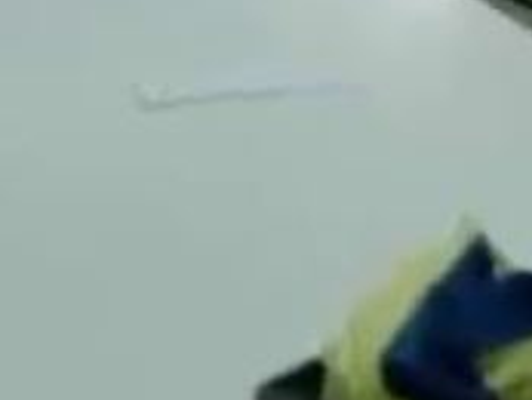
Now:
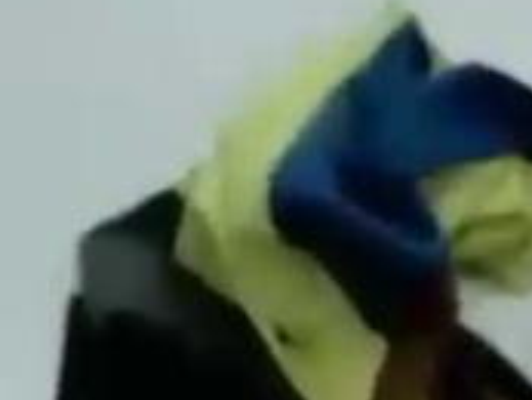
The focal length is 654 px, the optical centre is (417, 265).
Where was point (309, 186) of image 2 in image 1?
[406, 357]
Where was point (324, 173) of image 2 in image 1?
[416, 349]
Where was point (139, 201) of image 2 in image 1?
[296, 365]
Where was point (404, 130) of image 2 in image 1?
[472, 318]
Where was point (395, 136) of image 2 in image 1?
[465, 323]
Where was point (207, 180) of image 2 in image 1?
[342, 354]
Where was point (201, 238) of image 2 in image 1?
[339, 392]
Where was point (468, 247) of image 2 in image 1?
[522, 398]
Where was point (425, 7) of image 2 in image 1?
[504, 211]
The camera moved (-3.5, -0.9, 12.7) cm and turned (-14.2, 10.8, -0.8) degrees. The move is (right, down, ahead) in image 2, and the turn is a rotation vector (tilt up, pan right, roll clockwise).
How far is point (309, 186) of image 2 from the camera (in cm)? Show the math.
Match in image 1: (406, 357)
Lens distortion: small
Corrected for the turn = (406, 357) rotated by (14.2, -10.8, 0.8) degrees = (280, 193)
Parallax in x = 280 − 309 = -29 px
Pixels from centre = 280 − 417 = -137 px
Depth = (focal length × move right − pixels from centre × move ahead) ÷ parallax = (654 × (-3.5) − (-137) × 12.7) ÷ (-29) = (-2289 − (-1739.9)) ÷ (-29) = -549.1 ÷ (-29) = 18.9 cm
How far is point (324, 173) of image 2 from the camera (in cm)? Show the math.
Match in image 1: (416, 349)
Lens distortion: small
Corrected for the turn = (416, 349) rotated by (14.2, -10.8, 0.8) degrees = (291, 185)
Parallax in x = 291 − 324 = -33 px
Pixels from centre = 291 − 417 = -126 px
Depth = (focal length × move right − pixels from centre × move ahead) ÷ parallax = (654 × (-3.5) − (-126) × 12.7) ÷ (-33) = (-2289 − (-1600.2)) ÷ (-33) = -688.8 ÷ (-33) = 20.9 cm
